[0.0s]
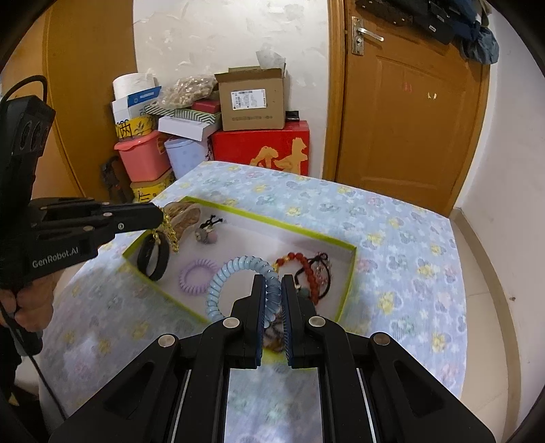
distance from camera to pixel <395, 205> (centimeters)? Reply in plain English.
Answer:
I'd say 35.4 cm.
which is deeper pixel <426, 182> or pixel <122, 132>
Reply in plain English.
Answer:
Pixel <426, 182>.
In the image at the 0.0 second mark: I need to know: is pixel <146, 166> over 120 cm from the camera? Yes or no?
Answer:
No
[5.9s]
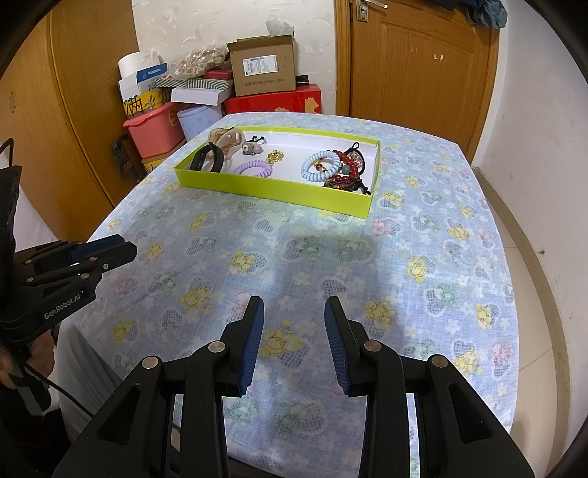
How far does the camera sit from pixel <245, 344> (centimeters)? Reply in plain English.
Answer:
That's 7.8 cm.
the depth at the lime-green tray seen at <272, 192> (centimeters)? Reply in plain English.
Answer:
That's 26.6 cm.
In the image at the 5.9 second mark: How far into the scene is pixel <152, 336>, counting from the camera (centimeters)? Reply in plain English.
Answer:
I'd say 17.2 cm.
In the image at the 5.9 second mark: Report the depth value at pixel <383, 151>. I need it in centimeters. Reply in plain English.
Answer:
It's about 35.0 cm away.
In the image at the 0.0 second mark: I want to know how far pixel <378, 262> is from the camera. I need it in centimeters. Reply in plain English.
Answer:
Its depth is about 26.3 cm.
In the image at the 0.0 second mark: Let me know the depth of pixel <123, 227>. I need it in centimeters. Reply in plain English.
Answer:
15.2 cm from the camera.
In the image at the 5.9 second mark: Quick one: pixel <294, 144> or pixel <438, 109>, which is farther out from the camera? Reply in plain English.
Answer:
My answer is pixel <438, 109>.
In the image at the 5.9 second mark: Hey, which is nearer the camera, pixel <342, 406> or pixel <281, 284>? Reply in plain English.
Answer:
Looks like pixel <342, 406>.
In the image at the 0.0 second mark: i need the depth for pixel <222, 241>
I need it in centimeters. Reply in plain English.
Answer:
30.2 cm.
